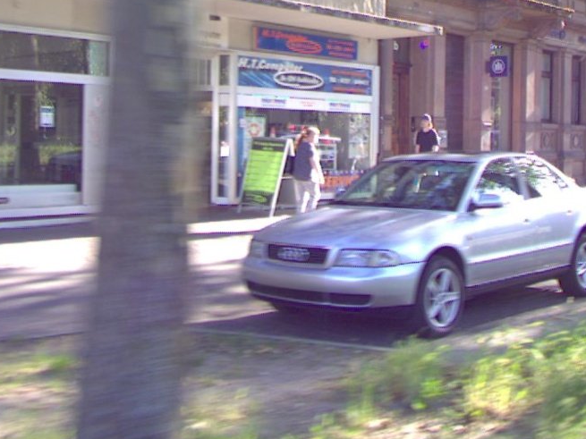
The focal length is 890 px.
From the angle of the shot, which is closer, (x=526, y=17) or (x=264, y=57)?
(x=264, y=57)

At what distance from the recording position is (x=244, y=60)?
16.3 m

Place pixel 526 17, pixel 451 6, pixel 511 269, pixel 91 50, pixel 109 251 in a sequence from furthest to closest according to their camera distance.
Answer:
pixel 526 17, pixel 451 6, pixel 91 50, pixel 109 251, pixel 511 269

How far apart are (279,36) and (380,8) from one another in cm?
322

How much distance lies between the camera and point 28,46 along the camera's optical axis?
56.4 feet

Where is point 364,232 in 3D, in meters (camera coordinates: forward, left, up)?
(6.84, -0.54, -0.08)

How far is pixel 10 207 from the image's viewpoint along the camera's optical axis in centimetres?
1304

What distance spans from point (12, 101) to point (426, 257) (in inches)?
523

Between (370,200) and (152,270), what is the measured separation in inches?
120

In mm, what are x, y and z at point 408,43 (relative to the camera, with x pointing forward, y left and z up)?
(21413, -2798, 4131)

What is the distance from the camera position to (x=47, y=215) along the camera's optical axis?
44.7 feet

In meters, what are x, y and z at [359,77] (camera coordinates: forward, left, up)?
(18.82, -1.41, 2.93)

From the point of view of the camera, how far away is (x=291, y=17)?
650 inches

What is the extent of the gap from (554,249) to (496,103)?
1737 centimetres

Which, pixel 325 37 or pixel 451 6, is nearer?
pixel 325 37

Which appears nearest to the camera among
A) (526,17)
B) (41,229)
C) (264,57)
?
(41,229)

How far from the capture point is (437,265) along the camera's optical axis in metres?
6.95

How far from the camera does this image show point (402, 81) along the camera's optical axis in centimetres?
2116

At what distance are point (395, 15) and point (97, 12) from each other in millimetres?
5967

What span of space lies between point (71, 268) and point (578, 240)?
208 inches

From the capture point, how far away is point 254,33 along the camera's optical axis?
16422 mm

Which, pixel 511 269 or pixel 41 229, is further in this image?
pixel 41 229

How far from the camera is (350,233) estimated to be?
6791 mm
